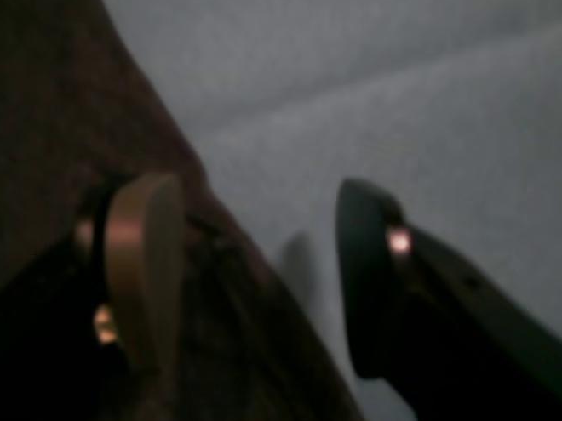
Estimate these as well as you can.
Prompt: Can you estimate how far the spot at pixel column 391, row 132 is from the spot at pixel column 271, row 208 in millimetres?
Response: Around 45 mm.

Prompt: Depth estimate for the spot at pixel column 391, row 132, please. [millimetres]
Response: Around 150 mm.

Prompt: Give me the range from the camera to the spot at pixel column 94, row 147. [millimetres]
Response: Around 141 mm.

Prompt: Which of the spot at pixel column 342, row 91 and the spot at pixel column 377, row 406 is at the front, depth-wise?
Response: The spot at pixel column 377, row 406.

